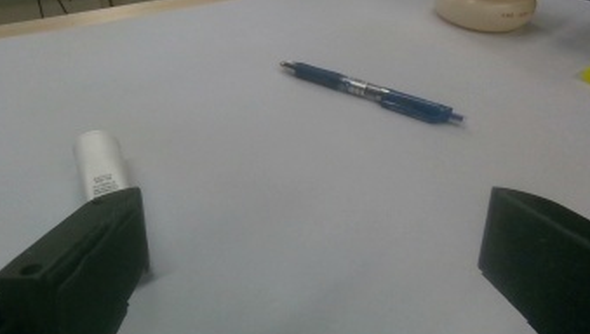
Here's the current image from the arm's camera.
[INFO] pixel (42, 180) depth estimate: 20.4 centimeters
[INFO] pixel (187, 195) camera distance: 20.4 centimeters
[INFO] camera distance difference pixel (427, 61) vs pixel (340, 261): 17.0 centimeters
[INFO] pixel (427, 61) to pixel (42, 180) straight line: 31.8 centimeters
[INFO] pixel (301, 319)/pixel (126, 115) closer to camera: Pixel (301, 319)
